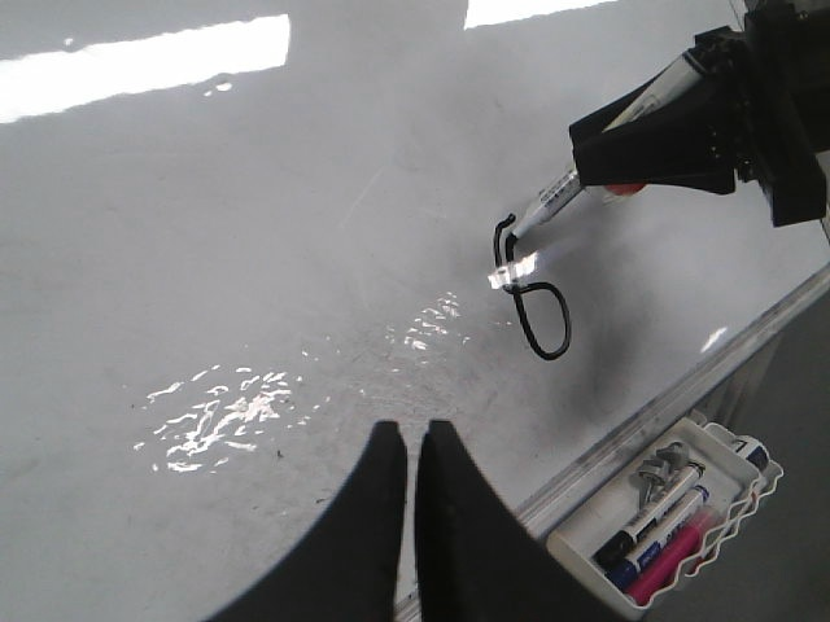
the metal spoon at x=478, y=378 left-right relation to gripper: not in the image
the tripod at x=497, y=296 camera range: can't see any tripod
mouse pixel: mouse not visible
